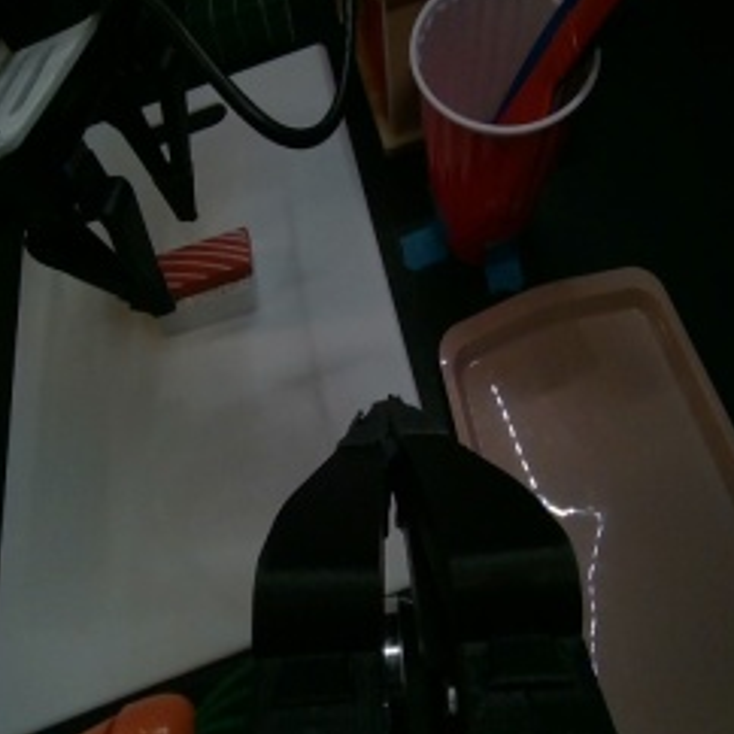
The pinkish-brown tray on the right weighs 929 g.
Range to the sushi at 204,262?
30.3 centimetres
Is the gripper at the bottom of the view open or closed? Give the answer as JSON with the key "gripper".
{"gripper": "closed"}
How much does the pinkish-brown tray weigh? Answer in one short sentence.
The tray weighs 929 g.
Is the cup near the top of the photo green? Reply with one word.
No
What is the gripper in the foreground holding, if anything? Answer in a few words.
Nothing that can be seen
